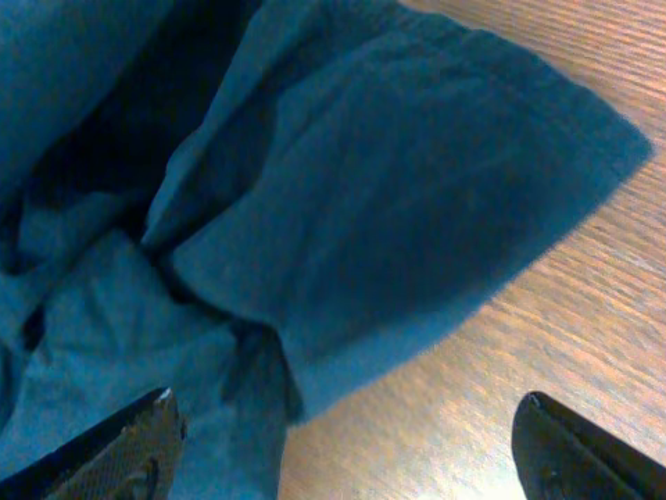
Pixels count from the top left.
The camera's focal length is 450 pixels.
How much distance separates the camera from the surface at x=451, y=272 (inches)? 6.6
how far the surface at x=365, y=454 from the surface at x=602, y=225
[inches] 4.8
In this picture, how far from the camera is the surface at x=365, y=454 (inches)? 6.8
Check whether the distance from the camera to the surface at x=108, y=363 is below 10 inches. yep
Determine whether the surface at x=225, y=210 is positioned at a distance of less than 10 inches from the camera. yep
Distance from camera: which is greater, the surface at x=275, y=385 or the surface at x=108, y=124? surface at x=108, y=124
